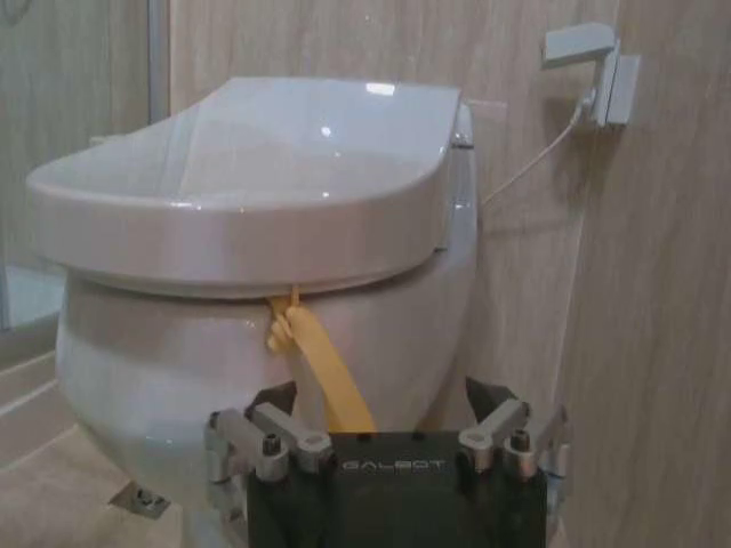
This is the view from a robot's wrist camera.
A string stretched from the yellow strap at x=320, y=371 to the toilet bowl at x=170, y=378 would measure 9.3 cm.
A string stretched from the spot at pixel x=498, y=142 to the spot at pixel x=652, y=465 would measure 53.1 cm.
A string stretched from the spot at pixel x=21, y=482 to the spot at pixel x=239, y=257 would measure 70.1 cm.
A string stretched from the spot at pixel x=136, y=336 to the spot at pixel x=533, y=78 would measure 80.2 cm.
